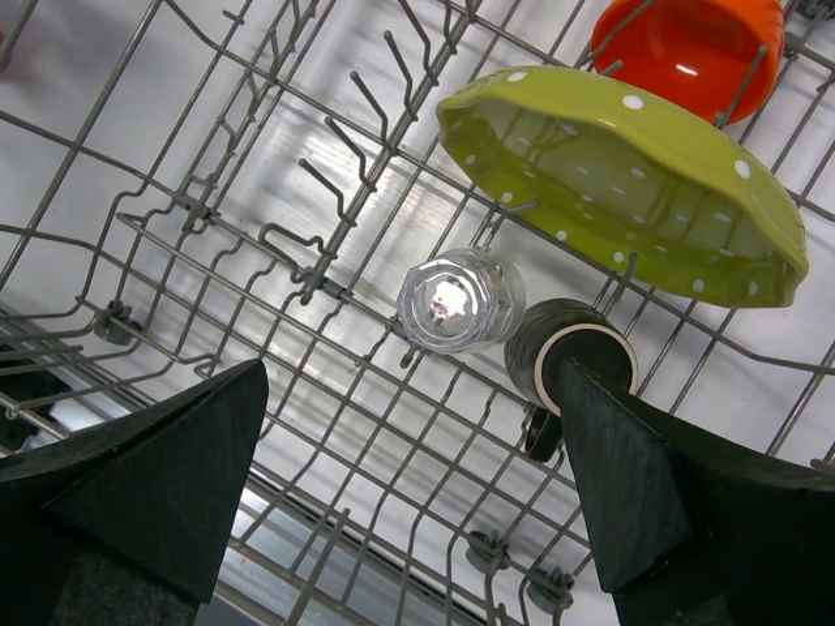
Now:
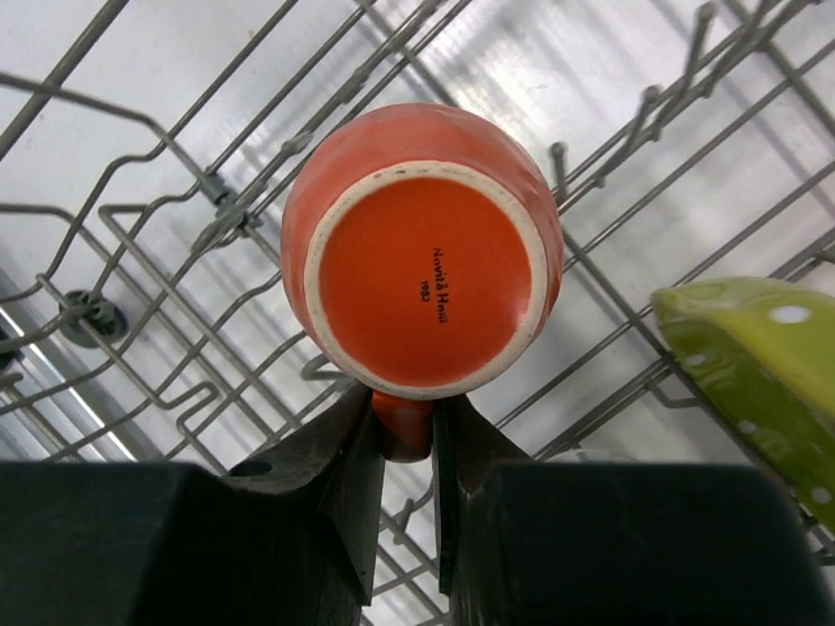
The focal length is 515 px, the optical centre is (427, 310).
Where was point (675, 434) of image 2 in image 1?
[527, 262]
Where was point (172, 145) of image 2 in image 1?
[152, 182]
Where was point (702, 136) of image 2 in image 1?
[468, 79]
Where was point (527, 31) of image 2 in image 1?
[354, 60]
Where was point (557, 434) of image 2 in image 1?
hidden
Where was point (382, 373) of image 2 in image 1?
moved
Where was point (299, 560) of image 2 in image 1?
on the gripper
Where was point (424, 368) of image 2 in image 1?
moved
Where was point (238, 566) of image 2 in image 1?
on the gripper
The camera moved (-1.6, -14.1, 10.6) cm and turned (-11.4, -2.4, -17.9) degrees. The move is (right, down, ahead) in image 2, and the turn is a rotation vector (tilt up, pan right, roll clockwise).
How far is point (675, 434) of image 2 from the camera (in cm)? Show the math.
In image 1: (527, 262)
Lens distortion: small
Corrected for the turn = (527, 262) rotated by (11.4, 2.4, 17.9) degrees = (580, 195)
Shift in y = 195 - 434 = -239 px
Pixels from centre = 195 - 310 = -115 px
Depth = (focal length * move down - pixels from centre * move ahead) / shift = (515 * (-14.1) - (-115) * 10.6) / (-239) = (-7261.5 - (-1219)) / (-239) = -6042.5 / (-239) = 25.3 cm
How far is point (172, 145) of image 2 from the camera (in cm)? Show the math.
In image 1: (152, 182)
Lens distortion: small
Corrected for the turn = (152, 182) rotated by (11.4, 2.4, 17.9) degrees = (228, -12)
Shift in y = -12 - 145 = -157 px
Pixels from centre = -12 - 310 = -322 px
Depth = (focal length * move down - pixels from centre * move ahead) / shift = (515 * (-14.1) - (-322) * 10.6) / (-157) = (-7261.5 - (-3413.2)) / (-157) = -3848.3 / (-157) = 24.5 cm
